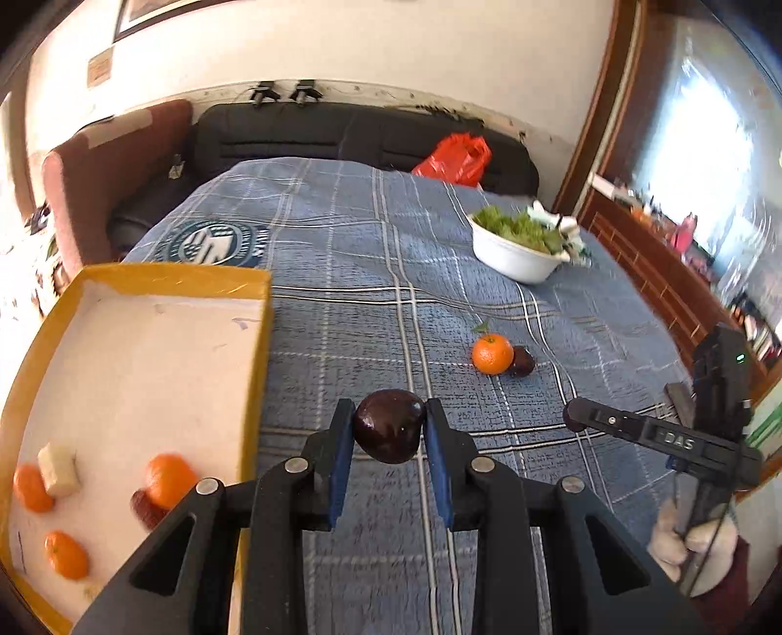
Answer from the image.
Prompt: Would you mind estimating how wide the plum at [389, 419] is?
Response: Approx. 26 mm

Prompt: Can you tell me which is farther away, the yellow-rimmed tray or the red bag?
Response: The red bag

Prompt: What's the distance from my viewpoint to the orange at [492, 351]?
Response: Approx. 249 mm

